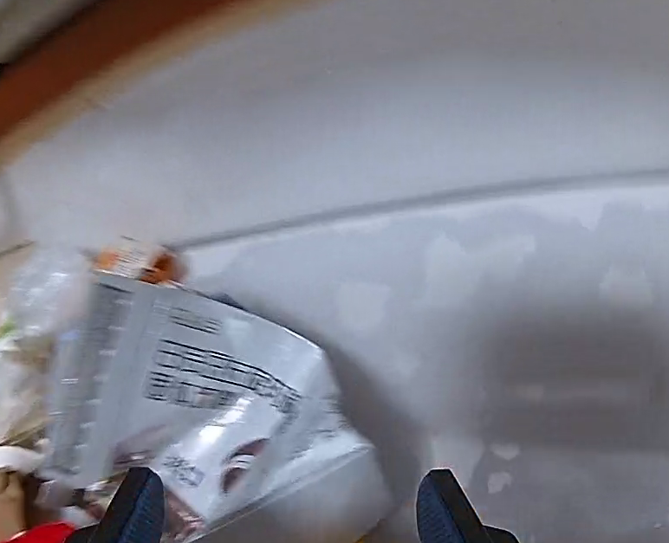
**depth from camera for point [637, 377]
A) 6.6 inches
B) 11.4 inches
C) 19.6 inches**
A)

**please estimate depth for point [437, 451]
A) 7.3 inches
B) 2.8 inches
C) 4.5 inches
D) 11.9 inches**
A)

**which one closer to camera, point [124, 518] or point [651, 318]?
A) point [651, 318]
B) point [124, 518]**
B)

